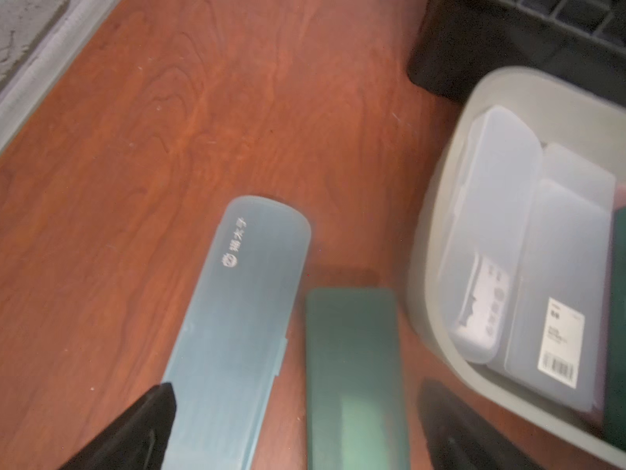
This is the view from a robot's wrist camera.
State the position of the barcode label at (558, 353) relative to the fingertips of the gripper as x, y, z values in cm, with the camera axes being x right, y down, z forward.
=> 20.3, 3.1, 10.9
